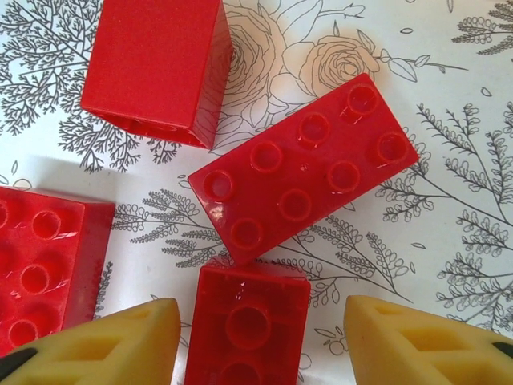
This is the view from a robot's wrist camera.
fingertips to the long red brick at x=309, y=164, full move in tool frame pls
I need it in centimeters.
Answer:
The move that takes the tool tip to the long red brick at x=309, y=164, in its own frame, is 1.4 centimetres right, 4.0 centimetres up and 1.8 centimetres forward.
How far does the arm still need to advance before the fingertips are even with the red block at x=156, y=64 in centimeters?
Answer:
The forward distance from the fingertips along the gripper's pointing direction to the red block at x=156, y=64 is 2.1 centimetres.
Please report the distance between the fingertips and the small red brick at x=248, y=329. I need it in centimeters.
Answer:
Distance from the claw tips to the small red brick at x=248, y=329 is estimated at 0.7 centimetres.
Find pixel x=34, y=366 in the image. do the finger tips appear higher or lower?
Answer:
In the image, the finger tips appear higher than pixel x=34, y=366.
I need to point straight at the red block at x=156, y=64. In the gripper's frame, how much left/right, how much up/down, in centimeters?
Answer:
To center the red block at x=156, y=64 on the tool axis, the gripper moves 2.8 centimetres left and 6.7 centimetres up.
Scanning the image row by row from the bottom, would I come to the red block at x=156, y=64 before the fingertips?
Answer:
No.
